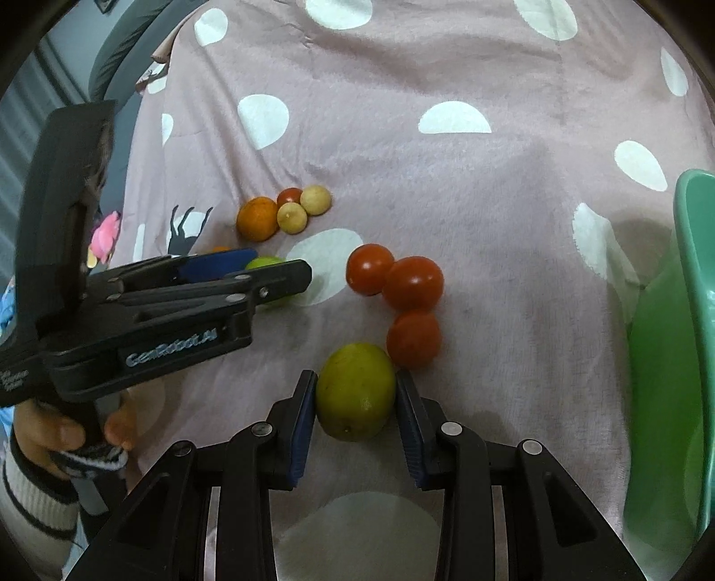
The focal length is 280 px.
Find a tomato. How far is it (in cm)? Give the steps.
Pixel: (371, 261)
Opposite edges: (356, 292), (378, 244)
Size in pixels = √((378 − 356)² + (292 − 244)²) = 53 px
Actual size ≈ 2.9 cm
Depth = focal length × actual size ÷ size in pixels = 280 × 2.9 ÷ 53 = 15.3 cm
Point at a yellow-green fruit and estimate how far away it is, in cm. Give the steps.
Pixel: (356, 382)
Opposite edges: (316, 392), (395, 392)
Size in pixels = 395 − 316 = 79 px
Actual size ≈ 3.1 cm
Depth = focal length × actual size ÷ size in pixels = 280 × 3.1 ÷ 79 = 11.0 cm
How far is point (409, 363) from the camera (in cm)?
11.9
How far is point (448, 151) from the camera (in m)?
0.180
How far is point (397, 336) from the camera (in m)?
0.119
